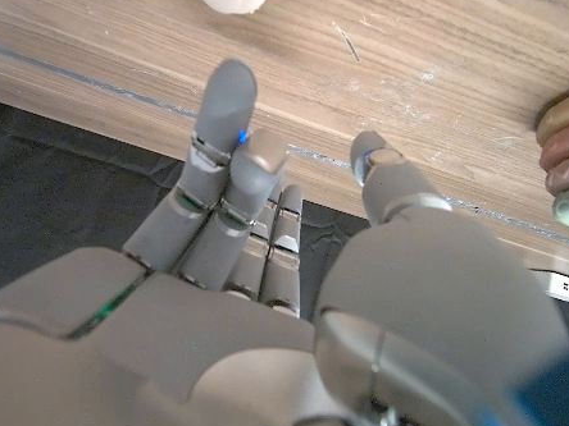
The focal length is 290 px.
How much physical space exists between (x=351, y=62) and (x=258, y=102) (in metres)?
0.113

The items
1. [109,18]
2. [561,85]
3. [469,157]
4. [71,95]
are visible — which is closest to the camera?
[561,85]

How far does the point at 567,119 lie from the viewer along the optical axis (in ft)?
0.653

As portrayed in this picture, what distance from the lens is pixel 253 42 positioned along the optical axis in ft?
0.718

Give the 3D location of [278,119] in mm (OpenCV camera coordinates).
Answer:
(-8, -97, 325)

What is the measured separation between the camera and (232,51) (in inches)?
9.21

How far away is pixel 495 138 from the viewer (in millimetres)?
265

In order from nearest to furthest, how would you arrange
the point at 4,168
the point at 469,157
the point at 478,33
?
the point at 478,33 < the point at 469,157 < the point at 4,168

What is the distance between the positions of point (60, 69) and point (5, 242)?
1.287 ft

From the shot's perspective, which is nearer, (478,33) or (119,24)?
(478,33)

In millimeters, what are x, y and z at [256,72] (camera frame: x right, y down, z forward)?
(-25, -113, 252)

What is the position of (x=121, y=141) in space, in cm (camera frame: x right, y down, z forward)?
(-33.6, -13.6, 56.9)

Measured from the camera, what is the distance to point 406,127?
0.279m

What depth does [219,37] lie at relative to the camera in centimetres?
22.2

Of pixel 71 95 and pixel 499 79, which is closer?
pixel 499 79

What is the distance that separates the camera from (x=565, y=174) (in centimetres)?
19.5

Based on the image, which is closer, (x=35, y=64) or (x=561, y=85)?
(x=561, y=85)

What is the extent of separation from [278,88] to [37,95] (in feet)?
1.406

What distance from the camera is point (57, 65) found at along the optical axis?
1.075 ft

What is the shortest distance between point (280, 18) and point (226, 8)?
0.048 meters

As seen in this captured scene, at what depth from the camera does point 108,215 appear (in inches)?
21.84

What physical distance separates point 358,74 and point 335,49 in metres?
0.029

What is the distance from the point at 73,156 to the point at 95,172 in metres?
0.052
